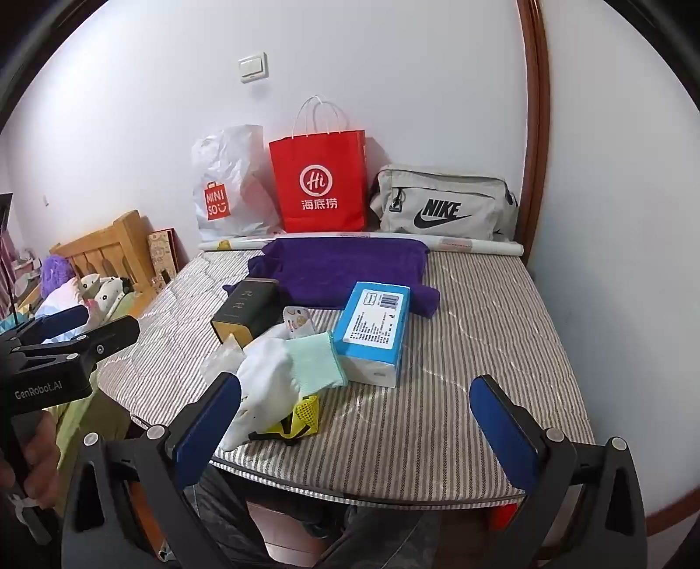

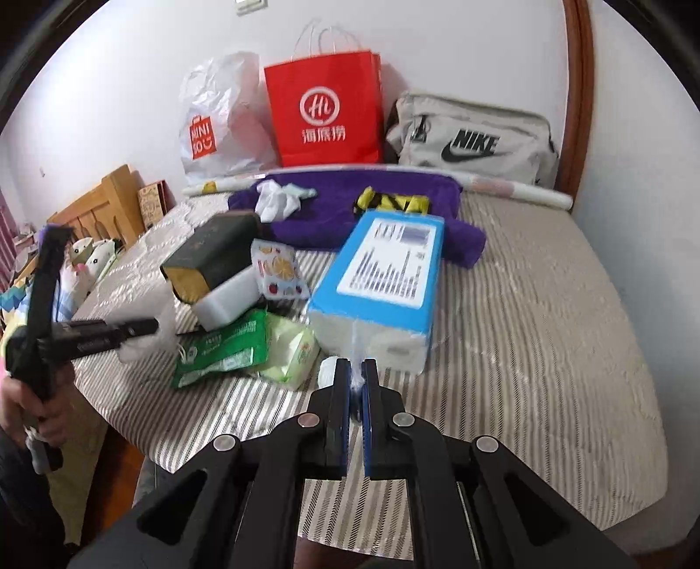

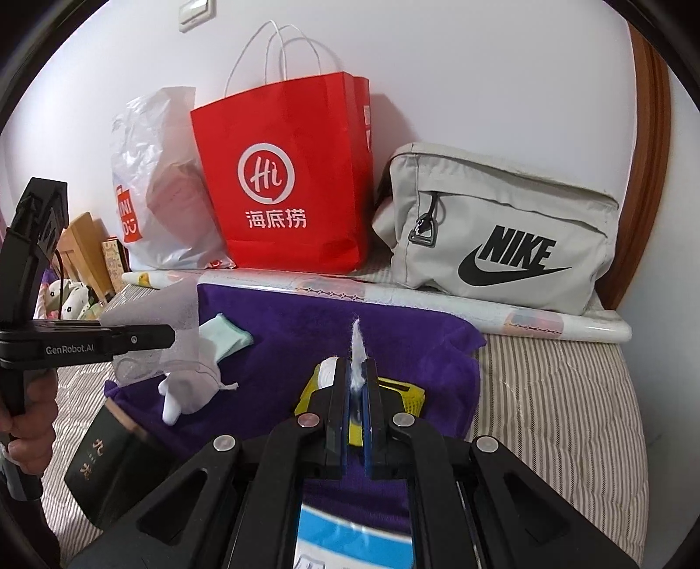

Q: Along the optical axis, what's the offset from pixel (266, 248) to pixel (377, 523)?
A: -0.264 metres
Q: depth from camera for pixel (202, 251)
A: 0.396 metres
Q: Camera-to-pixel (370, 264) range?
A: 0.400 metres
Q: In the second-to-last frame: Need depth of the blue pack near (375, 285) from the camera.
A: 0.201 metres
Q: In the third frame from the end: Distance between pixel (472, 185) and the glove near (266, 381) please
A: 0.615 metres
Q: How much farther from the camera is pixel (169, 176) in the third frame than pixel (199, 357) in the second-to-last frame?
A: 0.084 metres
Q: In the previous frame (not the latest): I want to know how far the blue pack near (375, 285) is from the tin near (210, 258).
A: 0.175 metres
